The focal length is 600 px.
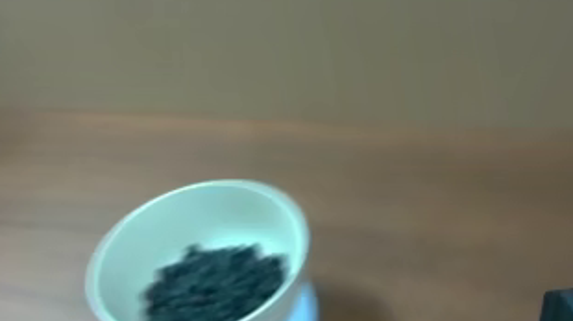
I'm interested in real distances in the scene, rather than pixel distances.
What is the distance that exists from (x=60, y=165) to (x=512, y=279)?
0.576 meters

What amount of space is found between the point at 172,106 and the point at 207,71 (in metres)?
0.094

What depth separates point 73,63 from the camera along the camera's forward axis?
862 millimetres

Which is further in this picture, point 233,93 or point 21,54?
point 21,54

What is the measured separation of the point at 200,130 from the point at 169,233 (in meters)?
0.297

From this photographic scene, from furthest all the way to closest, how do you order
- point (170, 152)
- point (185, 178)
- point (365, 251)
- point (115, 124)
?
point (115, 124) → point (170, 152) → point (185, 178) → point (365, 251)

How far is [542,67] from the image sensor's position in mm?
628

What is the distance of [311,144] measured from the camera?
28.96 inches

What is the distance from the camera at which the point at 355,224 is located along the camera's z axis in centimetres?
61.1

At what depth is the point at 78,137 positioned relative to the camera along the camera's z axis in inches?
33.66

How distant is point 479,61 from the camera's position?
648 mm

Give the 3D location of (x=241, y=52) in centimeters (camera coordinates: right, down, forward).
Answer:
(-5.7, -13.7, 74.7)

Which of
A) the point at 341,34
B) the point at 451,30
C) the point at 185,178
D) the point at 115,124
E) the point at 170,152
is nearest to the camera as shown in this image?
the point at 451,30

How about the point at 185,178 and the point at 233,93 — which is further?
the point at 233,93

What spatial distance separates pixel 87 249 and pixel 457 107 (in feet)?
1.450

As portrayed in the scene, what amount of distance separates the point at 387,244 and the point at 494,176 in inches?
5.66

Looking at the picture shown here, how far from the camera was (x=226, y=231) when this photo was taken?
54.6cm

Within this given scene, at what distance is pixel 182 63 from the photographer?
2.594ft

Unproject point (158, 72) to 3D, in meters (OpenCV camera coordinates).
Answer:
(-0.177, -0.122, 0.816)

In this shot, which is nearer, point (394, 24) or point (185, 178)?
point (394, 24)

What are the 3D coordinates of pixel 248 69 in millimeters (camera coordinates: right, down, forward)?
(-48, -118, 759)

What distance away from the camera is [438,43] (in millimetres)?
651

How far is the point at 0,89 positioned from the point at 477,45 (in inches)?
29.22
